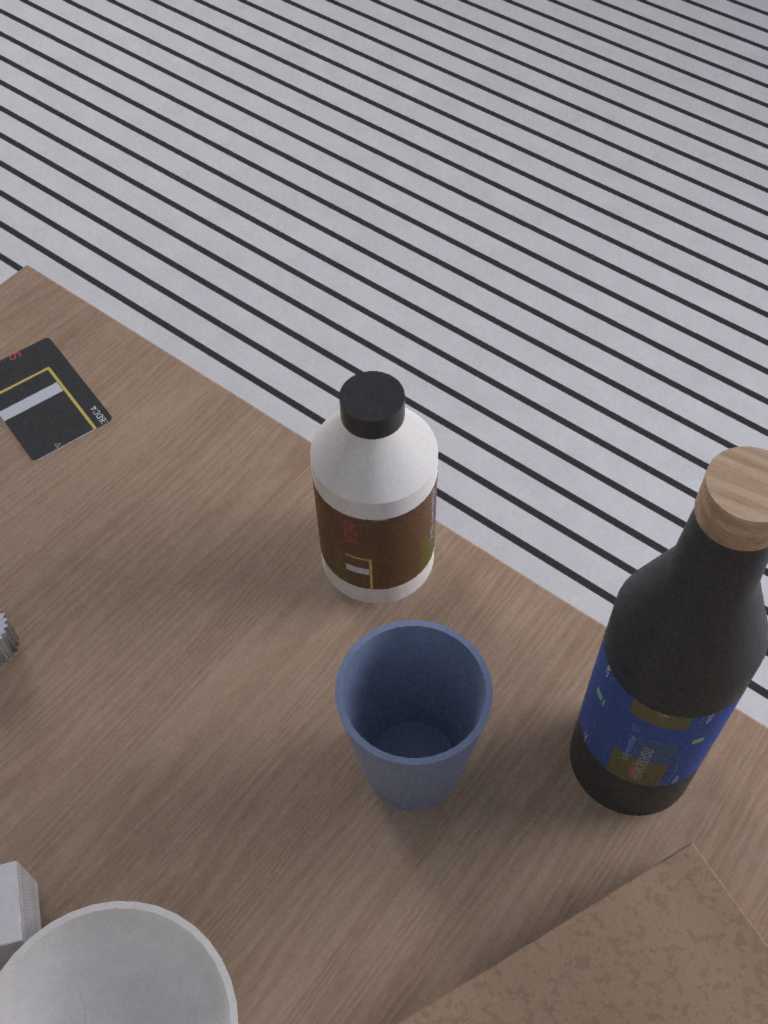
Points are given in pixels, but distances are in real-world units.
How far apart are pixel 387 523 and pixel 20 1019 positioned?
26.9 cm

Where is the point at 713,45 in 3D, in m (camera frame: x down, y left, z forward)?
(-0.898, -0.634, 2.114)

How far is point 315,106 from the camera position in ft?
6.647

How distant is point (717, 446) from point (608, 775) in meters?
1.152

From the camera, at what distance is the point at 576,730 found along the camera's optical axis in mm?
524

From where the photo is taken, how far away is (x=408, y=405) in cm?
162.1

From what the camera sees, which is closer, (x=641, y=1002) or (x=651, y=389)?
(x=641, y=1002)

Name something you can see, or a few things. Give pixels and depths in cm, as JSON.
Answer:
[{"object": "bottle", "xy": [679, 647], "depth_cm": 40.3}]

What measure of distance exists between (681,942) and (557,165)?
1.664 metres

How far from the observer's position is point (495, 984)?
1.506 feet

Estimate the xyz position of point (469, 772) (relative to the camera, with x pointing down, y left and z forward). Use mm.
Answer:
(128, -42, 540)

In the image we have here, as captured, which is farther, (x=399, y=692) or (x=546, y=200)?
(x=546, y=200)

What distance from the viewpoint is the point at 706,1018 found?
0.450m

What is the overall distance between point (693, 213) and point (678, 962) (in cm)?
159.7

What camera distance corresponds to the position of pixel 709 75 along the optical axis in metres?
2.061

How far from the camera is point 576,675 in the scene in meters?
0.568

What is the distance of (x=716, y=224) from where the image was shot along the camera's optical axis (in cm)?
183.0

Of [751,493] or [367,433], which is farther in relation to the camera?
[367,433]
